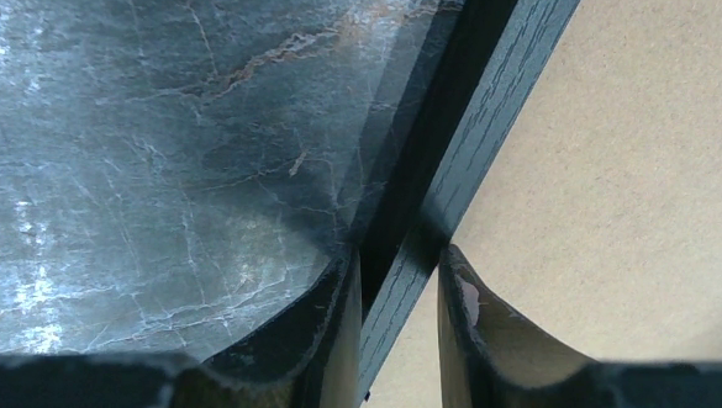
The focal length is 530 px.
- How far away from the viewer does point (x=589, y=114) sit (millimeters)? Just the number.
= 135
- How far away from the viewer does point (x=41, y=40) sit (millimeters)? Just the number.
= 89
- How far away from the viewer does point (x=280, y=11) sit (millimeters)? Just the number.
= 97
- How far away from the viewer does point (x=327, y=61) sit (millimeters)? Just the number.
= 107
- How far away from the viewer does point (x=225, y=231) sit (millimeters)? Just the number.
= 130
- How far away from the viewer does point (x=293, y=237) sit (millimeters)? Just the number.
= 139
